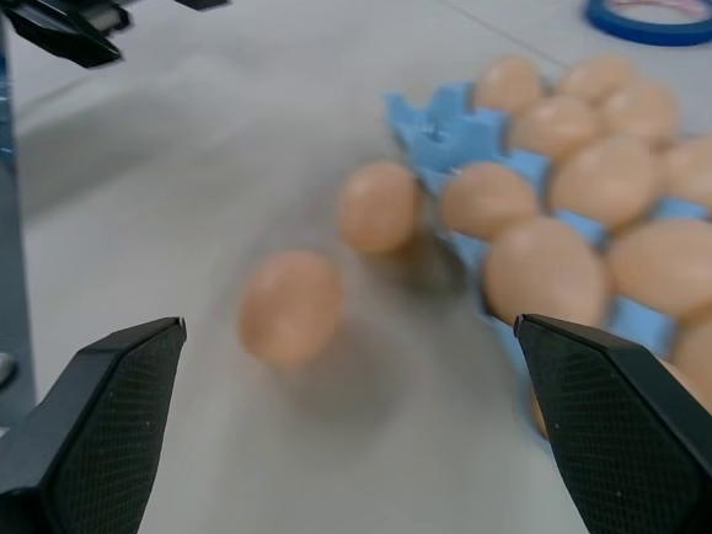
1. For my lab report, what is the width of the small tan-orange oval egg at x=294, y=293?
Approximately 39 millimetres.
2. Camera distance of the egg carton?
It's 283 millimetres away.
